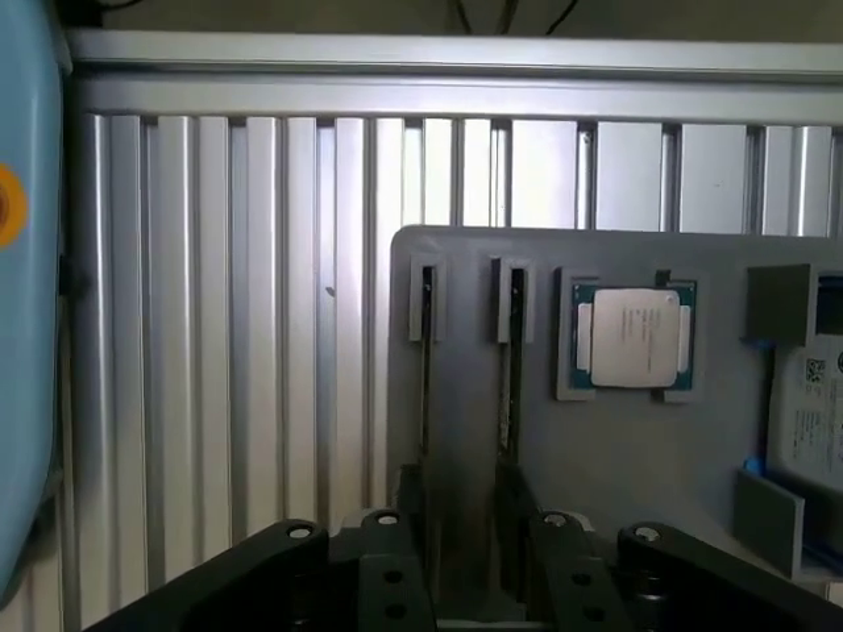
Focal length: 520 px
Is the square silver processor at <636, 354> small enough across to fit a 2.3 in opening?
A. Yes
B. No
A
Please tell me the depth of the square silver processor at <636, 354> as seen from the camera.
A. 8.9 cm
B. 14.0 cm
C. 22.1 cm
C
